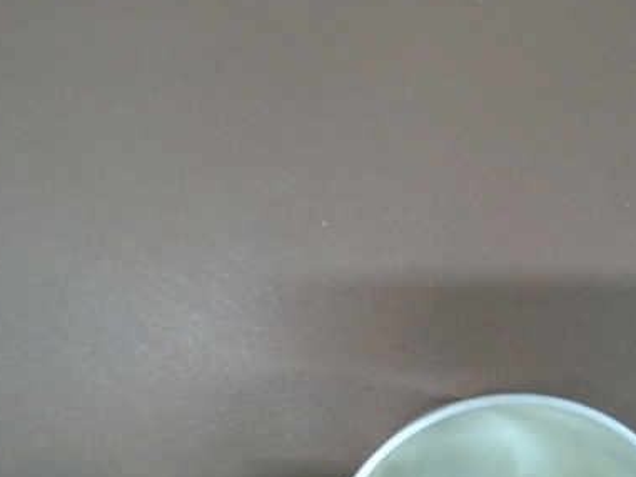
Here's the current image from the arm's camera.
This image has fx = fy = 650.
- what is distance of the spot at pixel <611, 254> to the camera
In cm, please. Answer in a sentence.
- From the lens, the spot at pixel <611, 254> is about 19.9 cm away.
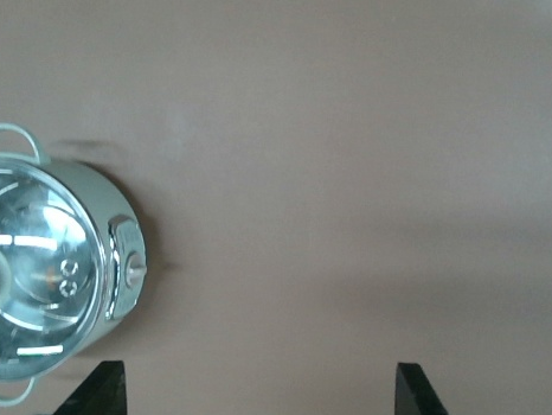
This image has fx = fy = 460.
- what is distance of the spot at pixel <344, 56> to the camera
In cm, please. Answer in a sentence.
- From the lens, the spot at pixel <344, 56> is about 59.1 cm away.
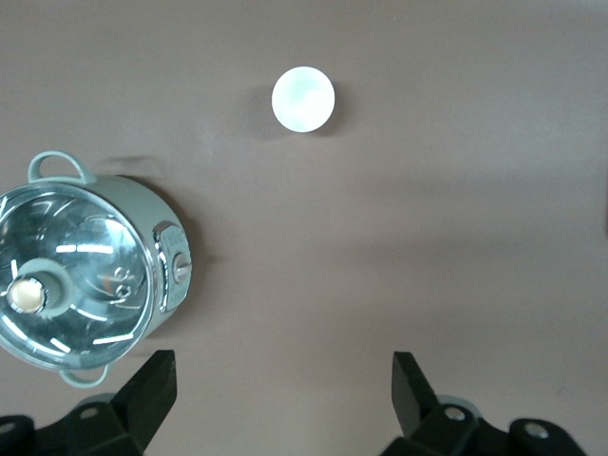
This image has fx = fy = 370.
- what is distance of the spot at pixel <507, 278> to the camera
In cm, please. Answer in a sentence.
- From the lens, the spot at pixel <507, 278> is about 55.8 cm away.
